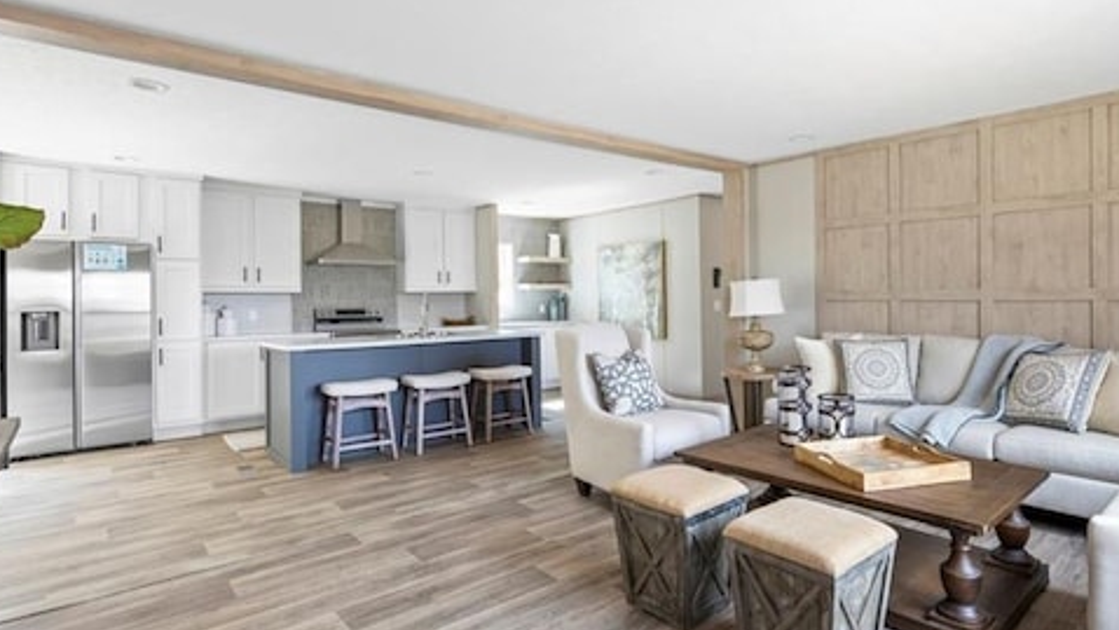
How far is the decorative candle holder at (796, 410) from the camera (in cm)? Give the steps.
Opposite edges: (792, 365), (796, 444)
Actual size ≈ 37.4 cm
Apparent size = √((796 − 792)² + (444 − 365)²) = 79 px
Focal length ≈ 620 px
Distance = focal length × actual size ÷ apparent size = 620 × 37.4 ÷ 79 = 293.5 cm
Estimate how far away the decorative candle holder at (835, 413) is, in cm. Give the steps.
Opposite edges: (835, 392), (835, 438)
Actual size ≈ 21.3 cm
Apparent size = 438 − 392 = 46 px
Distance = focal length × actual size ÷ apparent size = 620 × 21.3 ÷ 46 = 287.1 cm
